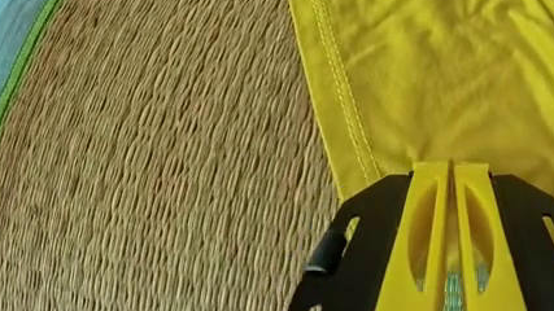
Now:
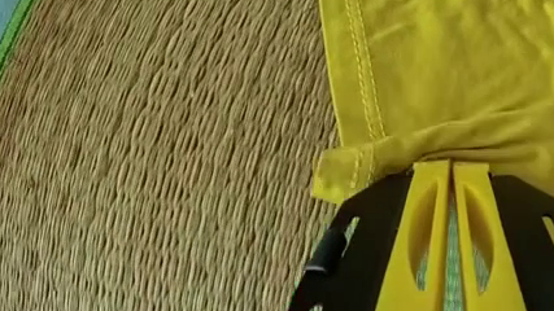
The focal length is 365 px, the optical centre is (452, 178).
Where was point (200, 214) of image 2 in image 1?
[186, 231]
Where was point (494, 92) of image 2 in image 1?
[465, 97]
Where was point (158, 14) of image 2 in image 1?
[146, 54]
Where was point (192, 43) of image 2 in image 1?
[177, 78]
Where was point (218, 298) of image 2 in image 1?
[204, 310]
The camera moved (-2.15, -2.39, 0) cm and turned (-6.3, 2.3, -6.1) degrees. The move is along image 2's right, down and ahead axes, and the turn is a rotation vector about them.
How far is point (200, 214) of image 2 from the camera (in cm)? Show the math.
Same point in image 1: (186, 231)
Lens distortion: too large to triangulate
Estimated depth ~ 16.5 cm
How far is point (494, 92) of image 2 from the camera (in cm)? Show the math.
Same point in image 1: (465, 97)
Lens distortion: small
With the camera's turn undone = (465, 97) rotated by (6.3, -2.3, 6.1) degrees = (461, 55)
Shift in y = 55 - 92 = -37 px
Pixels from centre = 55 - 178 = -123 px
Depth = (focal length * move down - pixels from centre * move ahead) / shift = (365 * (-2.39) - (-123) * 0) / (-37) = (-872.35 - 0) / (-37) = -872.35 / (-37) = 23.6 cm
